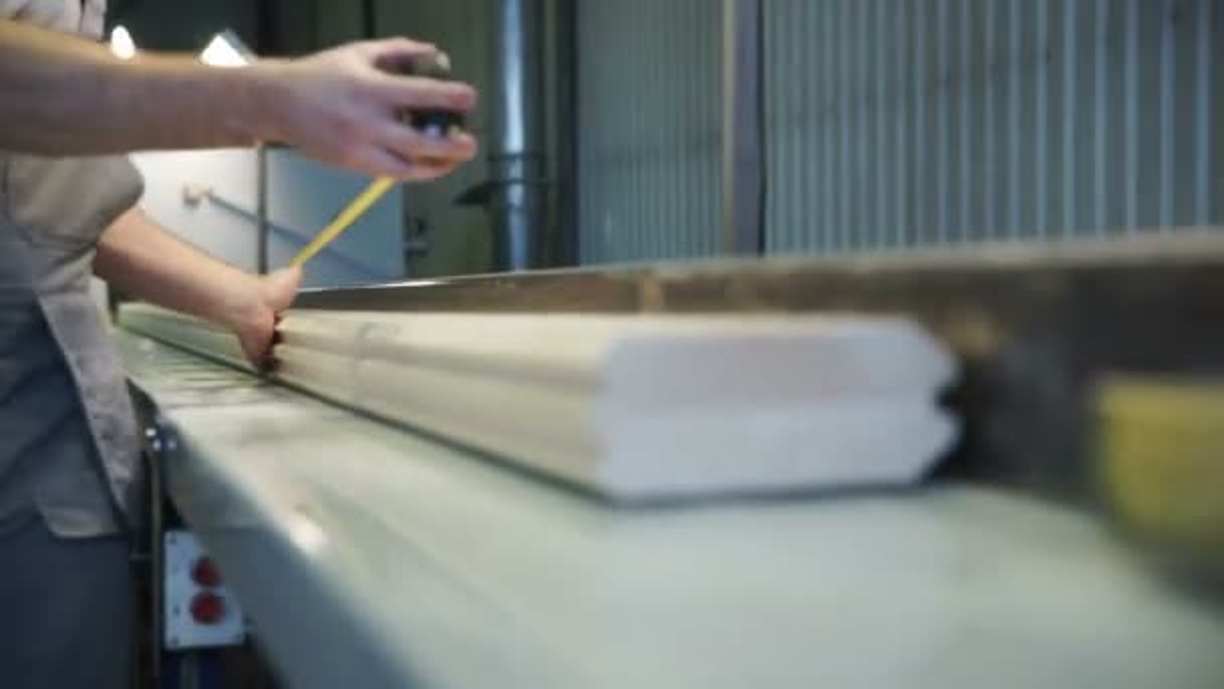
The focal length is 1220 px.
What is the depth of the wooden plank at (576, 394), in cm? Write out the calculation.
Opposite edges: (276, 373), (955, 378)
Actual size ≈ 29.2 cm
Size in pixels = √((955 − 276)² + (378 − 373)²) = 679 px
Depth = focal length × actual size ÷ size in pixels = 1220 × 29.2 ÷ 679 = 52.5 cm
